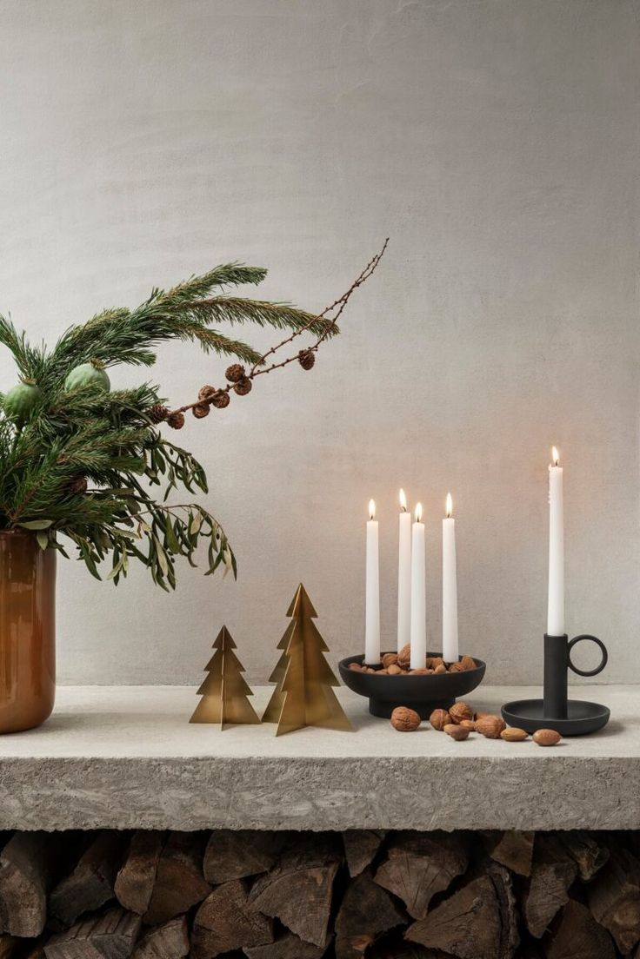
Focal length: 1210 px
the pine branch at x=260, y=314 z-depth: 1.75 m.
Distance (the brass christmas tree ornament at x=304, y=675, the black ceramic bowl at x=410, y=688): 0.15 m.
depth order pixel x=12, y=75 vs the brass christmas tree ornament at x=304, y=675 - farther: Pixel x=12, y=75.
